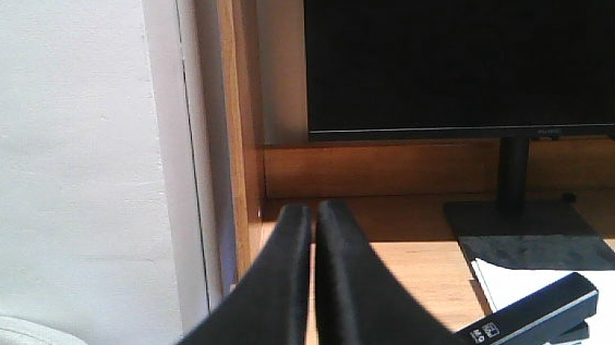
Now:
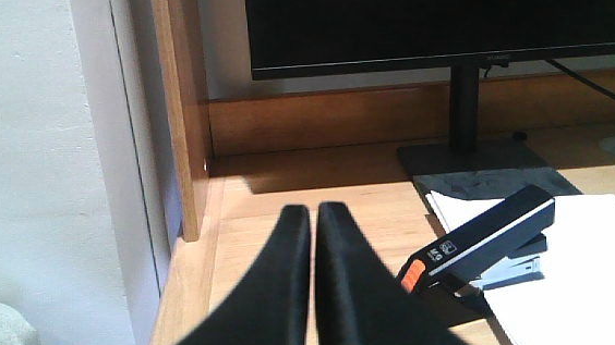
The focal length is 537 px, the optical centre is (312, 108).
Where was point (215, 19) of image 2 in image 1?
[274, 69]
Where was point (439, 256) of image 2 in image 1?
[482, 338]
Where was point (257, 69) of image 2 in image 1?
[315, 131]
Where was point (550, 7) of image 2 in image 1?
[604, 85]
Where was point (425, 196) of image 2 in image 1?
[471, 262]
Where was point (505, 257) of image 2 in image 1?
[547, 342]
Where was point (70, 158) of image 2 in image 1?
[142, 209]
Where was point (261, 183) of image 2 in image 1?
hidden
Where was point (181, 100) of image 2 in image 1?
[243, 162]
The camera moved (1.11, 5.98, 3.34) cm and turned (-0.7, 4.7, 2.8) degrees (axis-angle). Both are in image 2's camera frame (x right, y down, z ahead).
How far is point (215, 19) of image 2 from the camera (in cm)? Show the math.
Match in image 1: (274, 69)
Lens distortion: small
With the camera's turn undone = (274, 69) rotated by (0.7, -4.7, -2.8) degrees = (227, 65)
Parallax in y = 65 − 19 = 46 px
Pixels from centre = 65 − 108 = -43 px
Depth = (focal length × move down − pixels from centre × move ahead) / parallax = (537 × 5.98 − (-43) × 3.34) / 46 = (3211.26 − (-143.62)) / 46 = 3354.88 / 46 = 72.9 cm
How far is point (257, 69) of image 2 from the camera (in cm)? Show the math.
Match in image 1: (315, 131)
Lens distortion: small
With the camera's turn undone = (315, 131) rotated by (0.7, -4.7, -2.8) degrees = (272, 125)
Parallax in y = 125 − 69 = 56 px
Pixels from centre = 125 − 108 = 17 px
Depth = (focal length × move down − pixels from centre × move ahead) / parallax = (537 × 5.98 − 17 × 3.34) / 56 = (3211.26 − 56.78) / 56 = 3154.48 / 56 = 56.3 cm
